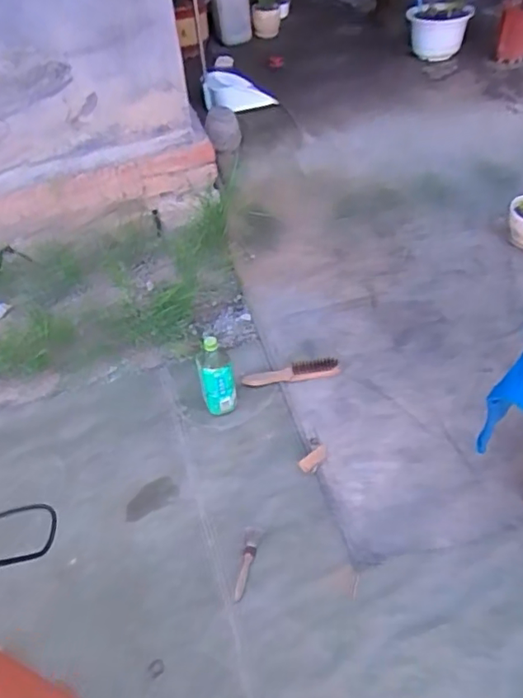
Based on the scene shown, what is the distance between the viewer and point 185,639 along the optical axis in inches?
41.97

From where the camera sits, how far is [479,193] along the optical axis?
5.516 feet

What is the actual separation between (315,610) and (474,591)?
0.306 m

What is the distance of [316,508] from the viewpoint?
1192 mm

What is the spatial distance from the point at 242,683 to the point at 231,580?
0.188 meters

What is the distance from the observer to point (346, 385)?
4.578 feet

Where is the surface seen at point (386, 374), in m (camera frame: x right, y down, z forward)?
(0.320, 0.065, 1.412)

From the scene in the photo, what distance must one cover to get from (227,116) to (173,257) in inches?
24.33

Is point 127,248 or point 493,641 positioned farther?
point 127,248

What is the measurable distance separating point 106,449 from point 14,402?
0.355 m

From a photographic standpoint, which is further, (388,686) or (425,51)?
(425,51)

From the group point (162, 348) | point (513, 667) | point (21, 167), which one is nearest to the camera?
point (513, 667)

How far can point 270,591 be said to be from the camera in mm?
1091

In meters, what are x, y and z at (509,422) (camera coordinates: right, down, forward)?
(0.574, 0.171, 1.271)

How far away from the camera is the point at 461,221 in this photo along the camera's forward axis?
166.3 centimetres

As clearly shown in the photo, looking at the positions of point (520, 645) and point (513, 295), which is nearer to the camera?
point (520, 645)

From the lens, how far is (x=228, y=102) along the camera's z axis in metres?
2.234

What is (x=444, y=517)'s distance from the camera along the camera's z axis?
114.0cm

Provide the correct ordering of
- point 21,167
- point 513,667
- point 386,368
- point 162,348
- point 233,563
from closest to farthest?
point 513,667 < point 233,563 < point 386,368 < point 162,348 < point 21,167

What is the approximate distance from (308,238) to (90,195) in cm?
75.0

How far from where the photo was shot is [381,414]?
1337mm

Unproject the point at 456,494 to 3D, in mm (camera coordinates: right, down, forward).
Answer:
(417, 311, 1170)

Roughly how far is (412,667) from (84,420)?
0.973 m
